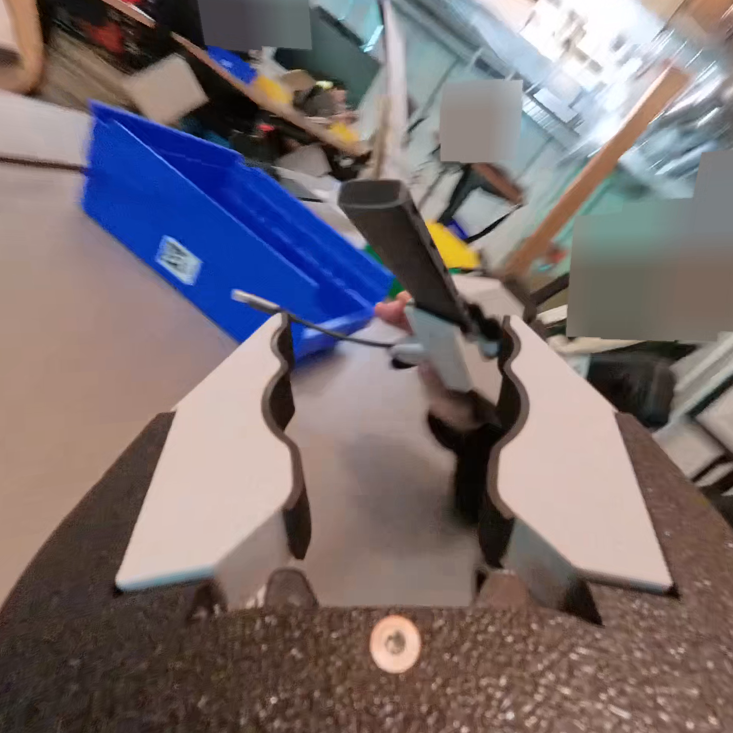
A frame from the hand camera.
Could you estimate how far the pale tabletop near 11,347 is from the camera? 0.276 m
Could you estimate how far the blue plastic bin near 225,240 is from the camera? 0.382 m
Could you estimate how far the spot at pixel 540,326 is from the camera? 0.293 m
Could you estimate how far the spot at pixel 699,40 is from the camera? 2.669 m
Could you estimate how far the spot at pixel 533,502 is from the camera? 0.070 m
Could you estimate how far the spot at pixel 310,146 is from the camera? 3.974 m
